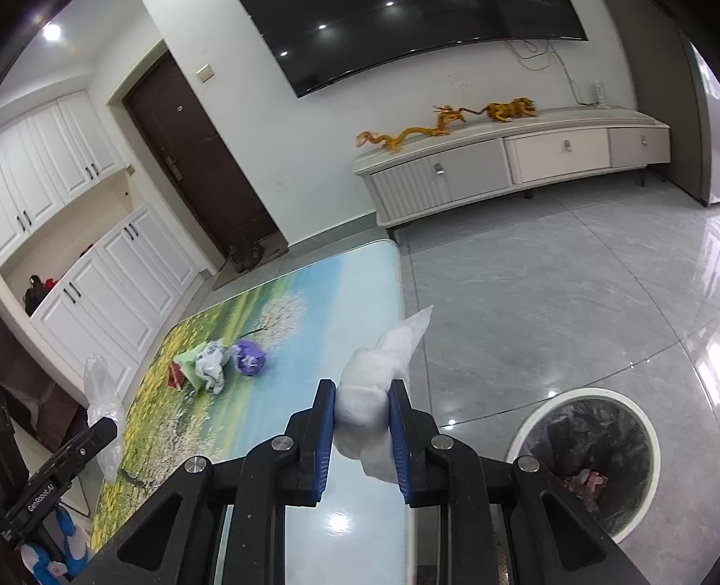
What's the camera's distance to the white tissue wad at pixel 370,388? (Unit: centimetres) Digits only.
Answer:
10.6
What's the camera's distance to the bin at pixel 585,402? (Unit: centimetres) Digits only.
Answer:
29.7
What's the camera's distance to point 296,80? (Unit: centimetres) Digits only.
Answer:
101.4
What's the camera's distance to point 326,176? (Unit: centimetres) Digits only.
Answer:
141.5
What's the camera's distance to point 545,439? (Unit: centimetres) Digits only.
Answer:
29.9
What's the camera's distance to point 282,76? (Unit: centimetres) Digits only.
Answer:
105.7
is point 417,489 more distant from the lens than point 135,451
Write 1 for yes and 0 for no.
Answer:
0
